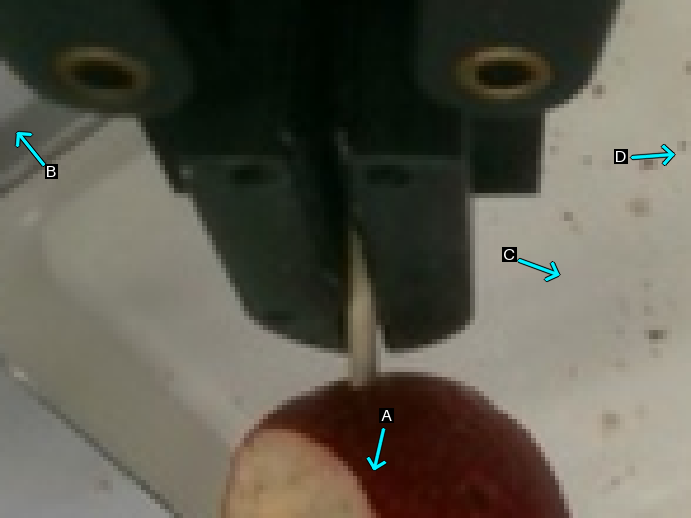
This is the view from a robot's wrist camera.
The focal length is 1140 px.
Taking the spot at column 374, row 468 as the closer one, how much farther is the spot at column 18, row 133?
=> 127 mm
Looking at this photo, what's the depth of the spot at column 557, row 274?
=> 198 mm
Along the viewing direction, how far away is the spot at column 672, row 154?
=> 178 mm
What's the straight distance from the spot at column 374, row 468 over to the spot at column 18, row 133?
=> 145 mm
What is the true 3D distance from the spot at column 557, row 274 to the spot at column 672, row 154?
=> 31 mm
